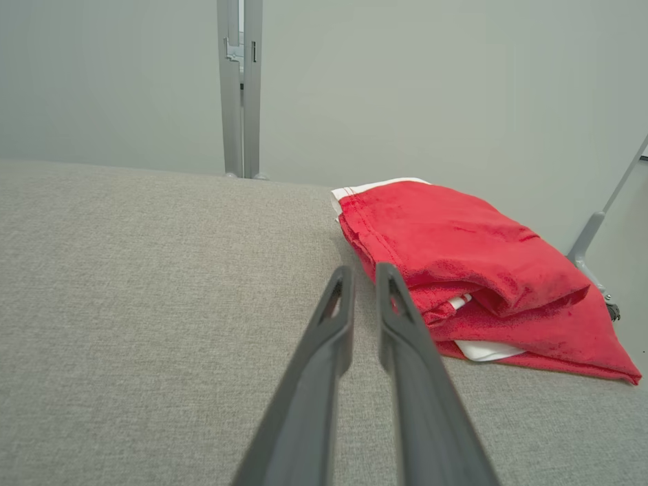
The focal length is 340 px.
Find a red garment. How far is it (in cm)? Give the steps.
Location: (419, 226)
Edge pixels: (358, 193), (596, 376)
Size in pixels = √((596 − 358)² + (376 − 193)²) = 300 px
True size ≈ 23.9 cm
Depth = focal length × true size / size in pixels = 340 × 23.9 / 300 = 27.1 cm
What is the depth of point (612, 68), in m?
0.72
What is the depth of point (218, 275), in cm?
26.6
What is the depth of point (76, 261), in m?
0.25
